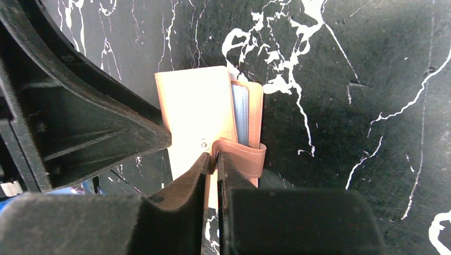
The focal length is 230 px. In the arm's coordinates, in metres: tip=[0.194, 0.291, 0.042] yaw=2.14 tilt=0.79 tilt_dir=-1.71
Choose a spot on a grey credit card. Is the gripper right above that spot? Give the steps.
Grey credit card: at (240, 92)
Where the gripper would land: (237, 142)
Gap right in the picture ~ 0.006 m
Gap up in the picture ~ 0.040 m
Picture right, in the arm's axes = (cos(yaw), sin(yaw)) = (cos(2.14), sin(2.14)) = (-0.539, 0.842)
Picture up, in the arm's axes = (-sin(yaw), cos(yaw)) = (-0.842, -0.539)
Move = gap right * picture right + gap up * picture up = 0.006 * (-0.539, 0.842) + 0.040 * (-0.842, -0.539) = (-0.037, -0.017) m
Target = tip + move = (0.194, 0.291) + (-0.037, -0.017) = (0.157, 0.274) m
Distance to move = sqrt((-0.037)**2 + (-0.017)**2) = 0.041 m
Lined up (within 0.02 m)? 0.041 >= 0.02, so no
